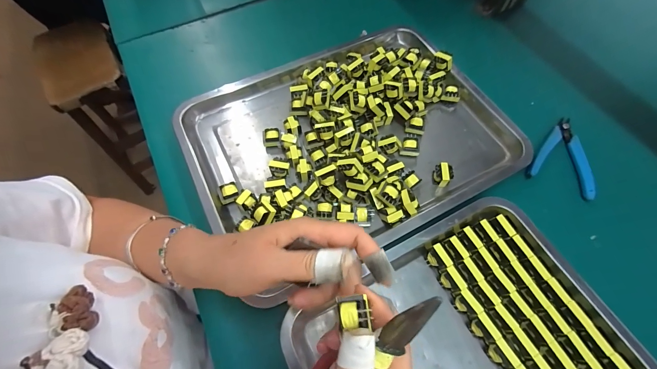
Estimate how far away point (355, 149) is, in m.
0.346
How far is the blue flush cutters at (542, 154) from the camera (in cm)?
37.2
